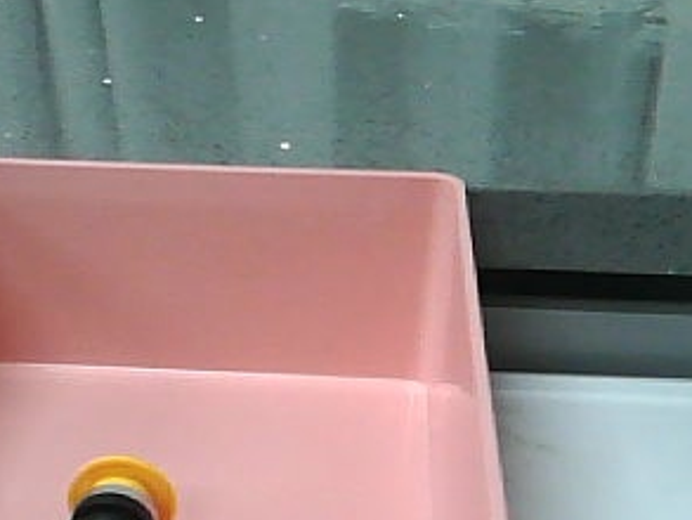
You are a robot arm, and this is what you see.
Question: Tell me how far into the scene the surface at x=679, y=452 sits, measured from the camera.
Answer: 49.2 centimetres

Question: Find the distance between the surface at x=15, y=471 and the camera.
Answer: 46.4 centimetres

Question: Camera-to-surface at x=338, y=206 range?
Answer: 50.0 centimetres

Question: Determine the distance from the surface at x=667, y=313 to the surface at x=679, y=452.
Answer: 7.3 centimetres

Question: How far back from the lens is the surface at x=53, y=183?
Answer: 50.4 centimetres

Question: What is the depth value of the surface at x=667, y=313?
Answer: 53.7 centimetres

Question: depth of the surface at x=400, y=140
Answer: 55.8 centimetres

